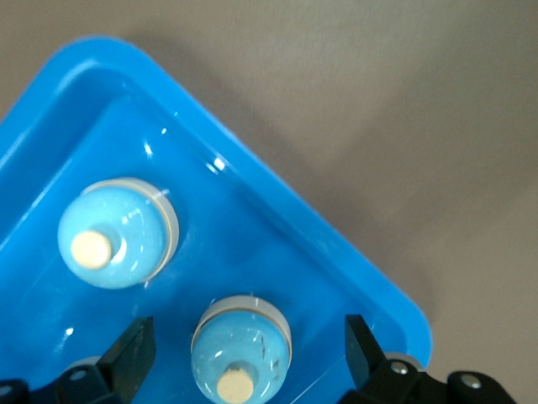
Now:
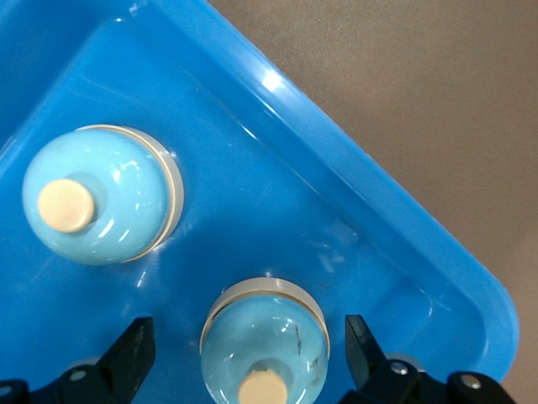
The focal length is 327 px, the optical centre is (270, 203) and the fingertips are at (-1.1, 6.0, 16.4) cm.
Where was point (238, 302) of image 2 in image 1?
[221, 316]
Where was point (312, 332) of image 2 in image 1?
[275, 341]
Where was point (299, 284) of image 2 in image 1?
[270, 300]
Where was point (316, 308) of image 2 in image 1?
[282, 320]
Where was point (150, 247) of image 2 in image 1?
[154, 272]
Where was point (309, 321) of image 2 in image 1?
[274, 332]
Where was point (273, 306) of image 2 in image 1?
[247, 320]
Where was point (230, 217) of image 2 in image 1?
[216, 248]
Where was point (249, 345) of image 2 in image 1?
[227, 349]
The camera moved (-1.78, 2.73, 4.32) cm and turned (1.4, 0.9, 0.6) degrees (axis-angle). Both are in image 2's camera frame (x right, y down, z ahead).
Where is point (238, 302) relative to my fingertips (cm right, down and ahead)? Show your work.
Same point in image 1: (221, 316)
Lens distortion: small
Without the rotation = (221, 316) rotated by (-1.4, -0.9, -0.6) degrees = (217, 326)
Disparity in y = 326 - 302 = 24 px
Pixels from centre = 326 - 203 = 123 px
Depth = (focal length · move down - pixels from centre · move ahead) / disparity = (327 · 2.73 - 123 · 4.32) / 24 = (892.71 - 531.36) / 24 = 361.35 / 24 = 15.1 cm
Right of the camera = (x - centre x) · depth / focal length = (238 - 270) · 15.1 / 327 = -1.5 cm
Down from the camera = (y - centre y) · depth / focal length = (302 - 203) · 15.1 / 327 = 4.6 cm
From the fingertips = (right, down, depth) - fingertips = (-1.5, 4.6, 15.1) - (-1.1, 6.0, 16.4) = (-0.4, -1.4, -1.3) cm
Between the fingers? maybe
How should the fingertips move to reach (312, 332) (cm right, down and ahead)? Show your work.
Same point in image 1: (275, 341)
Lens distortion: small
Without the rotation = (275, 341) rotated by (-1.4, -0.9, -0.6) degrees = (271, 350)
Disparity in x = 271 - 312 = -41 px
Pixels from centre = 271 - 270 = 1 px
Depth = (focal length · move right - pixels from centre · move ahead) / disparity = (327 · (-1.78) - 1 · 4.32) / (-41) = (-582.06 - 4.32) / (-41) = -586.38 / (-41) = 14.3 cm
Right of the camera = (x - centre x) · depth / focal length = (312 - 270) · 14.3 / 327 = 1.8 cm
Down from the camera = (y - centre y) · depth / focal length = (332 - 203) · 14.3 / 327 = 5.6 cm
From the fingertips = (right, down, depth) - fingertips = (1.8, 5.6, 14.3) - (-1.1, 6.0, 16.4) = (2.9, -0.4, -2.1) cm
Between the fingers? maybe
